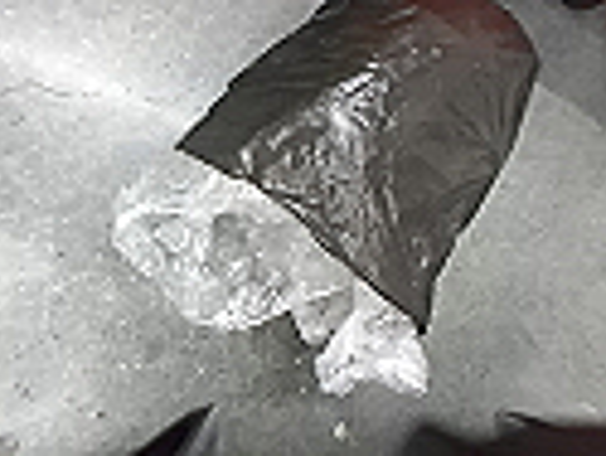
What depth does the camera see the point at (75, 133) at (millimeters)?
446
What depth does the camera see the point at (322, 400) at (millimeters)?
559
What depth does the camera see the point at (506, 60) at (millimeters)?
416
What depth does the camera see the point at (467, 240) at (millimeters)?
684
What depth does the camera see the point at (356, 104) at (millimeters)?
338
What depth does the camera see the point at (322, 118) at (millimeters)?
330
